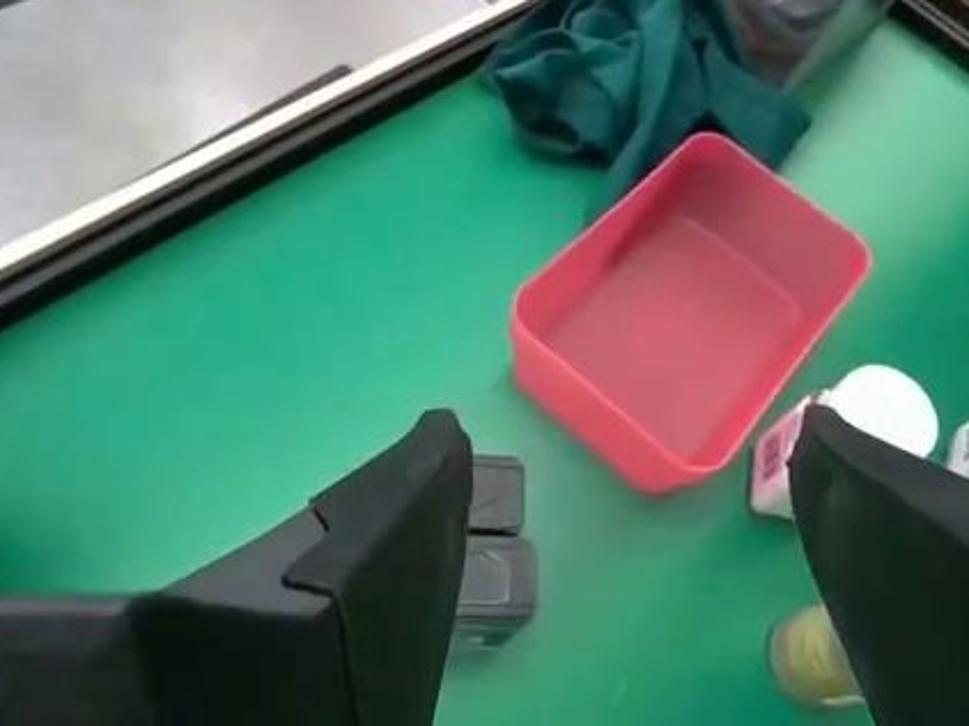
L/R offset from the gripper to the pink tray at x=673, y=315 - right 6 centimeters
the teal cloth at x=623, y=74 forward distance from tips along the gripper's pointing direction - 38 centimeters
the teal cloth at x=623, y=74 up/down from approach axis (gripper frame) - up 4 centimeters
approach-axis distance from the gripper tips to the pink tray at x=673, y=315 - 33 centimeters
